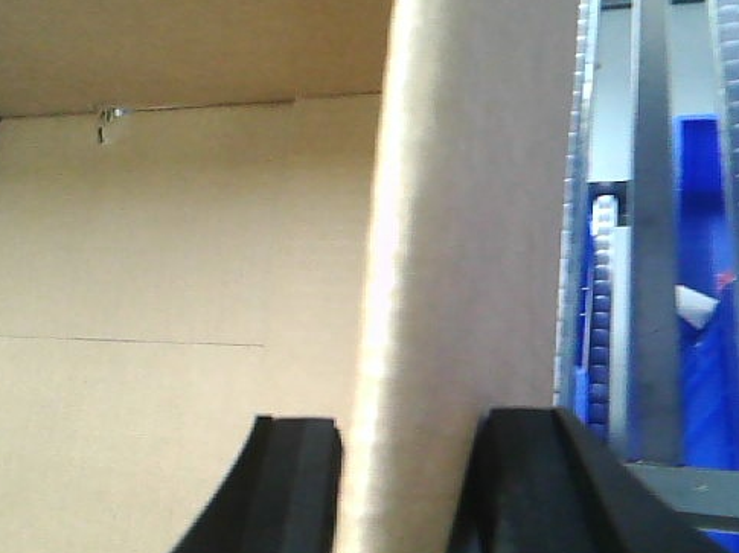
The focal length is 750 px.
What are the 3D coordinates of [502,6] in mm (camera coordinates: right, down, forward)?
(21, -43, 120)

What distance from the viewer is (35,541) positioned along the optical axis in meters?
0.370

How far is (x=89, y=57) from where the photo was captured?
1.173 feet

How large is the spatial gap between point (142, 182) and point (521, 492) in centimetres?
34.5

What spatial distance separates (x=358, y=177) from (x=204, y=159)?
0.285 ft

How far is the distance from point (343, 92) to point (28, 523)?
0.255m

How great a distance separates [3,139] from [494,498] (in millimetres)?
422

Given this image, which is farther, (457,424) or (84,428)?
(84,428)

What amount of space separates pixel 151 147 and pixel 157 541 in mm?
195

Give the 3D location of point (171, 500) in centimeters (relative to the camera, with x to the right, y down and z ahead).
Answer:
(-8.8, 10.1, 34.9)

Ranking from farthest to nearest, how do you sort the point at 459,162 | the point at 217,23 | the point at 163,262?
the point at 163,262, the point at 217,23, the point at 459,162

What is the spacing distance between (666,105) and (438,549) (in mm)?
706

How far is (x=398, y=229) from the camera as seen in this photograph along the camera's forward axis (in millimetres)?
89

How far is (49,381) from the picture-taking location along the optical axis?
15.38 inches

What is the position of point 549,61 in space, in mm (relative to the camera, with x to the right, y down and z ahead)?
(39, -47, 163)

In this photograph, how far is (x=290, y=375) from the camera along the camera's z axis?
1.141 ft

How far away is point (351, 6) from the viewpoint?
0.288 m

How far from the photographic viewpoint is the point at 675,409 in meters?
0.504

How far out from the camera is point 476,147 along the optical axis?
0.355 feet

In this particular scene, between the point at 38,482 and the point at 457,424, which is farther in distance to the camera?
the point at 38,482

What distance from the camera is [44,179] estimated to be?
0.422 metres

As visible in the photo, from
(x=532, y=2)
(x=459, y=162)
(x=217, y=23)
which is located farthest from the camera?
(x=217, y=23)
